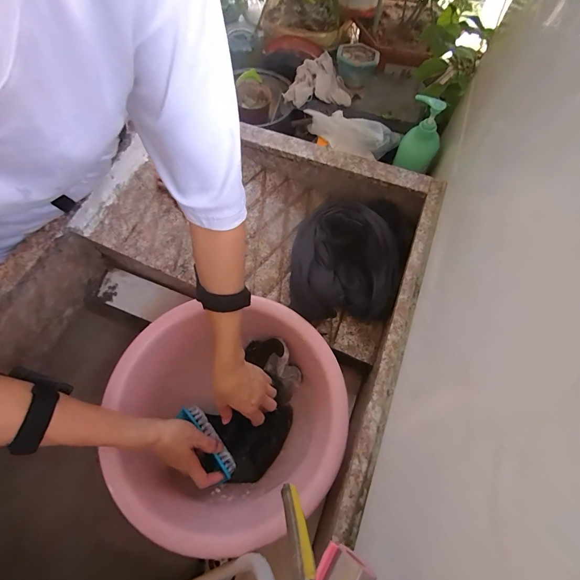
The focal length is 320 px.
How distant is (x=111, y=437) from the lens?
1.245 ft

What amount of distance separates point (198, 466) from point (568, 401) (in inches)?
17.98

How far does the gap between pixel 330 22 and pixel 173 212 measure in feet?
2.30

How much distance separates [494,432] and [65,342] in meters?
0.67

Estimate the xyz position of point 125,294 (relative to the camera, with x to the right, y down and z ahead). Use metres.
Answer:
(-0.332, 0.009, 0.635)

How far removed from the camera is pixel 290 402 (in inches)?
21.69

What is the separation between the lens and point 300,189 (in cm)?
63.0

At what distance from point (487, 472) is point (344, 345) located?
1.199ft

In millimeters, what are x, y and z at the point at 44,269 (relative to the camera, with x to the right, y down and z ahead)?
(-403, -33, 518)

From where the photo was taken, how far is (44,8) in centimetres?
17.1

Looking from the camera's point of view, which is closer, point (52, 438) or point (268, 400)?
point (52, 438)

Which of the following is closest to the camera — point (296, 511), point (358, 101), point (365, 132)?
point (296, 511)

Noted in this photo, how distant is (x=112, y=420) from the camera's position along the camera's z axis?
0.39 m

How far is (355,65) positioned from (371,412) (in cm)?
67.0

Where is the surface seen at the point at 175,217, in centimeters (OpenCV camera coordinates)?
(-20.5, -13.0, 56.4)

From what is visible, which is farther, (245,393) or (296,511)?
(245,393)

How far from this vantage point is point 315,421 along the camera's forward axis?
0.51 meters

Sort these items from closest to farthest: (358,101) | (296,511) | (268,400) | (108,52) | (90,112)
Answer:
(108,52) < (90,112) < (296,511) < (268,400) < (358,101)

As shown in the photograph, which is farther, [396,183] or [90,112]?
[396,183]

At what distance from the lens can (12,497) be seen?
1.660 ft

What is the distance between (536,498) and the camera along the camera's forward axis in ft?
0.46

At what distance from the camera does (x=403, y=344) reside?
1.384ft

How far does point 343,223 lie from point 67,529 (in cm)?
68.2
